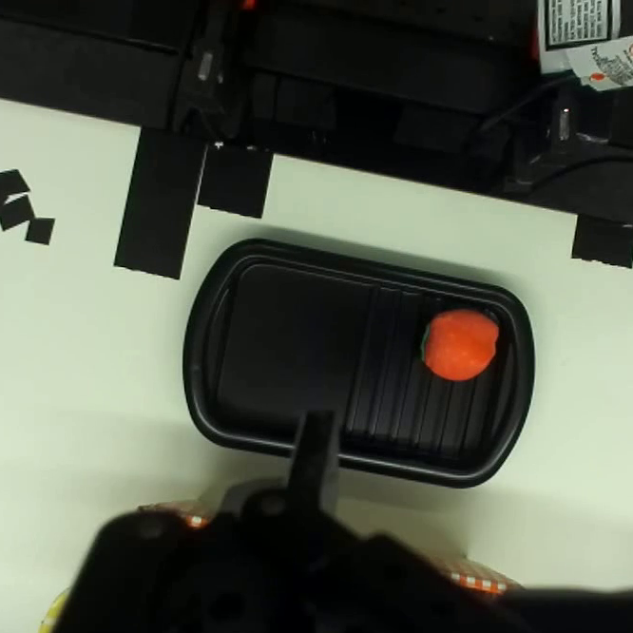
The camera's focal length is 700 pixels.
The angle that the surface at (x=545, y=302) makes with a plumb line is 90°.
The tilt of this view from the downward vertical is 4°.
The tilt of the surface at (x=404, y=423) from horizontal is 2°.
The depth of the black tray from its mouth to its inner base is 2.9 centimeters.
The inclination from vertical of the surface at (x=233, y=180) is 89°.
